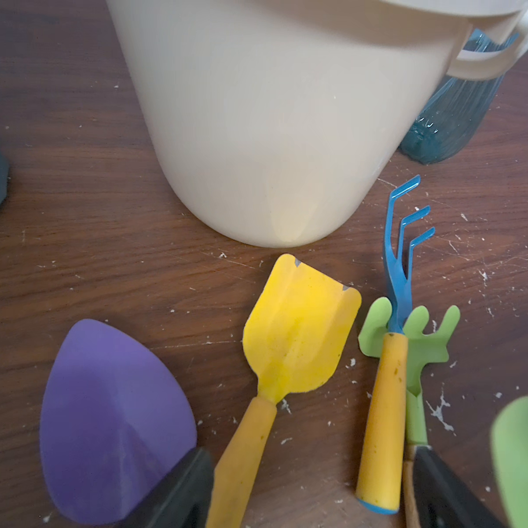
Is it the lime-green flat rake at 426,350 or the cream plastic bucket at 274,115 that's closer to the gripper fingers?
the cream plastic bucket
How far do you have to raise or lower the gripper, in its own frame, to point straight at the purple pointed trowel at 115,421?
down: 5.4 centimeters
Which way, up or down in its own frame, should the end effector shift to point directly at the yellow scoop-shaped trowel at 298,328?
down
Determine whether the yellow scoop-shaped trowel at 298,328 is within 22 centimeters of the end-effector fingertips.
yes
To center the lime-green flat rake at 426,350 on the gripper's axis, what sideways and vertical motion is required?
right: 9.1 centimeters and down: 5.9 centimeters
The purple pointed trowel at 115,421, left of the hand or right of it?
left
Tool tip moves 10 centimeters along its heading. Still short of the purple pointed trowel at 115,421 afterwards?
no
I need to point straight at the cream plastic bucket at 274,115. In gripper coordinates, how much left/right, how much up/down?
left: 1.5 centimeters and up: 9.1 centimeters
